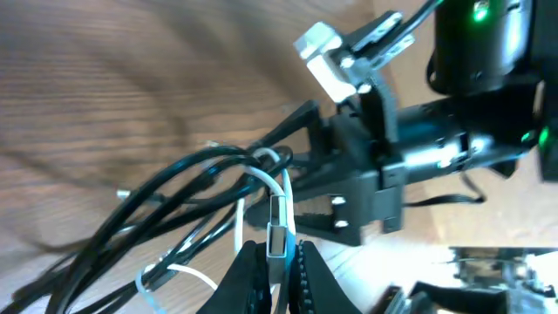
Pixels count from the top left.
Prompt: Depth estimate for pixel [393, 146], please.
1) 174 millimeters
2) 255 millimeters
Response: 1) 174 millimeters

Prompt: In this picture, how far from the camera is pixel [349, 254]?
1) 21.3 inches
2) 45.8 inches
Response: 1) 21.3 inches

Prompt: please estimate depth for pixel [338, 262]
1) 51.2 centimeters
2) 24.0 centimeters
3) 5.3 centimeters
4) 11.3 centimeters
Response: 1) 51.2 centimeters

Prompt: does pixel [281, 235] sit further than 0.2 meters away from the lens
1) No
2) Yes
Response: 1) No

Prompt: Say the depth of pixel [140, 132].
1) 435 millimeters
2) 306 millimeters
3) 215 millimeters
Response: 2) 306 millimeters

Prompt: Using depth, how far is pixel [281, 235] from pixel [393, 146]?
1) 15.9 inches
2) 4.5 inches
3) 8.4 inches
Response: 2) 4.5 inches

